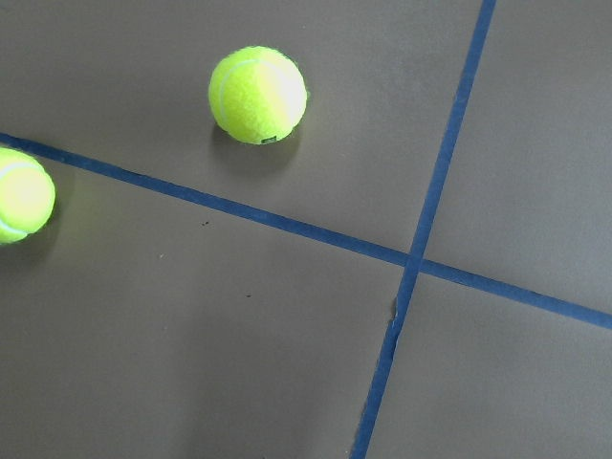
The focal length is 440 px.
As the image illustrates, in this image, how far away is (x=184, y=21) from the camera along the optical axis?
0.363 m

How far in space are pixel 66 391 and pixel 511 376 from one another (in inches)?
12.79

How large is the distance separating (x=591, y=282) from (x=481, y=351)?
3.66 inches

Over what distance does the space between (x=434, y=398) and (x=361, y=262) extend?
108mm

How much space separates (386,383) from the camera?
31.6 cm

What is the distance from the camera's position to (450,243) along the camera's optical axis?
1.067ft

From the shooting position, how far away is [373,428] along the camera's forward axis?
12.29 inches

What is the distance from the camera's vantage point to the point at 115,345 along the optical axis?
13.09 inches

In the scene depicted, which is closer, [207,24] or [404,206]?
[404,206]

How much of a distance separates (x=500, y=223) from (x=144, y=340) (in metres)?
0.278

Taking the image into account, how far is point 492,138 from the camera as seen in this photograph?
0.332m

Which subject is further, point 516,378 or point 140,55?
point 140,55

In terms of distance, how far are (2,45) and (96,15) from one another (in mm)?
85

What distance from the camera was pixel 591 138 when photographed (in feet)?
1.074

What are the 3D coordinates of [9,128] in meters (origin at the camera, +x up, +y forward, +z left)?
(0.082, 0.362, 0.245)

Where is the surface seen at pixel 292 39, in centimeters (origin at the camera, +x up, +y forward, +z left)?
(15.1, 35.4, 1.2)

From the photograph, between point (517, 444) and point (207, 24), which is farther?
point (207, 24)

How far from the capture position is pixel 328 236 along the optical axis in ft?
1.087

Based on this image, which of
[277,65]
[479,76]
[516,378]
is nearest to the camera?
[277,65]

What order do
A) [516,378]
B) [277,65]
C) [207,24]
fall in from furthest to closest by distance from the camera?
[207,24] > [516,378] > [277,65]

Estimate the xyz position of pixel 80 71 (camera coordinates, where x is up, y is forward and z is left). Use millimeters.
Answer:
(129, 364, 187)

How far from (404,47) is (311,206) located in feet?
0.477

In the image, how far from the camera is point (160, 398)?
32.5cm
